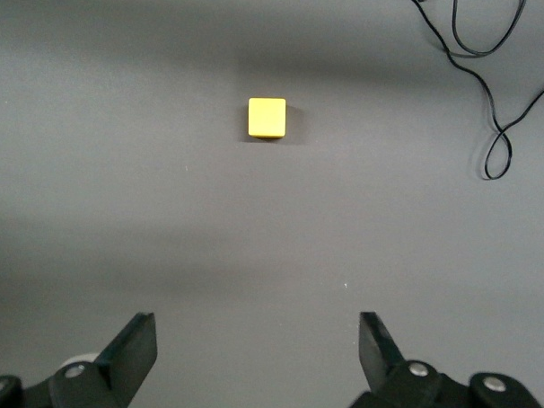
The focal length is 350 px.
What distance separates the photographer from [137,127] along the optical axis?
522mm

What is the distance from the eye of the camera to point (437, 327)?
1.834ft

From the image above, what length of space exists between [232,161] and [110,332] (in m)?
0.35

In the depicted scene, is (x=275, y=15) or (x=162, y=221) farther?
(x=162, y=221)

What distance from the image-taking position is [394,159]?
20.61 inches

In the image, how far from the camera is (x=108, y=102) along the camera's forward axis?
0.52m

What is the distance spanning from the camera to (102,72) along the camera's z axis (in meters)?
0.51

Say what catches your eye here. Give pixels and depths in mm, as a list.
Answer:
- block (267, 119): 476 mm

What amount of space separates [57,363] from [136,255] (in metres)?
0.23

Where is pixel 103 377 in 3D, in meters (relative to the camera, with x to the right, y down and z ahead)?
(-0.055, 0.057, 0.113)

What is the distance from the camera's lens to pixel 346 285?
0.55 metres

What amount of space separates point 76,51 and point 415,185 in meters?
0.54

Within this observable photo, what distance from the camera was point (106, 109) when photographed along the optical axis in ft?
1.70

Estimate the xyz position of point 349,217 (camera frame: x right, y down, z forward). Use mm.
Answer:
(120, 21, 537)

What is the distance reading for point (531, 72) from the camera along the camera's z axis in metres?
0.50

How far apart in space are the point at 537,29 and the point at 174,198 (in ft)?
1.93

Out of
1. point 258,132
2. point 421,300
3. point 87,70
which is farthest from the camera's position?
point 421,300

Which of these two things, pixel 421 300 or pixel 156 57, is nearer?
pixel 156 57
